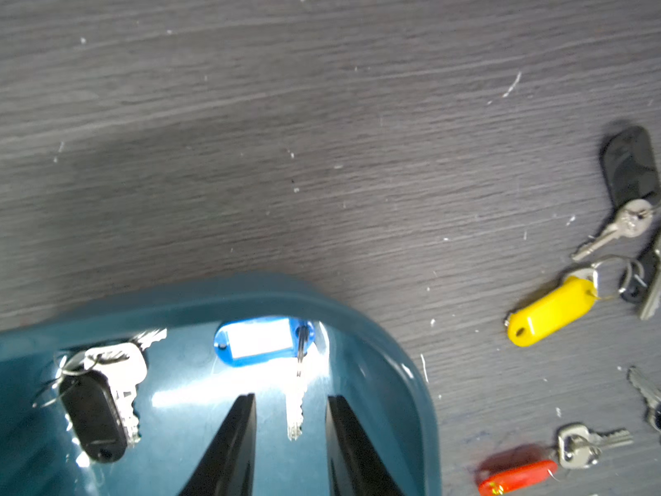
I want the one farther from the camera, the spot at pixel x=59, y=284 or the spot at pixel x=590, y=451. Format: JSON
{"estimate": "spot at pixel x=590, y=451"}
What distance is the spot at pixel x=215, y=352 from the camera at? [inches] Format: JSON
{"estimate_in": 5.1}
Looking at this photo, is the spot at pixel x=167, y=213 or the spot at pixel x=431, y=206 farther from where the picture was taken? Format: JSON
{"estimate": "spot at pixel x=431, y=206"}
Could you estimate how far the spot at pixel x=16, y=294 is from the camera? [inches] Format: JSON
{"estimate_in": 4.3}
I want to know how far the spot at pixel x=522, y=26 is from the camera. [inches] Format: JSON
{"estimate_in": 5.2}
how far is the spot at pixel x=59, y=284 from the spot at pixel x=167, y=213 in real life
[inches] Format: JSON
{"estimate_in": 2.3}
